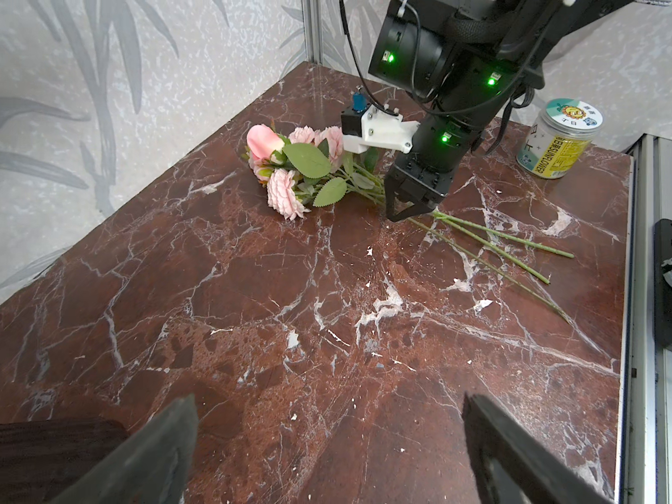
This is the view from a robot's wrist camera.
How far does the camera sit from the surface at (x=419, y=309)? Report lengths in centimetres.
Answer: roughly 36.3cm
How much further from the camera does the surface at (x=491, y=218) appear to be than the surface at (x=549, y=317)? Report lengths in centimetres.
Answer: roughly 8.5cm
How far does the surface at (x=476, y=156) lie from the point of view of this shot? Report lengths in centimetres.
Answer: roughly 51.6cm
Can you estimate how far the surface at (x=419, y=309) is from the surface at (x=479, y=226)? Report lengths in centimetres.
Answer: roughly 16.6cm
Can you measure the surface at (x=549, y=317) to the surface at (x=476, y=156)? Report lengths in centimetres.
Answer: roughly 28.8cm
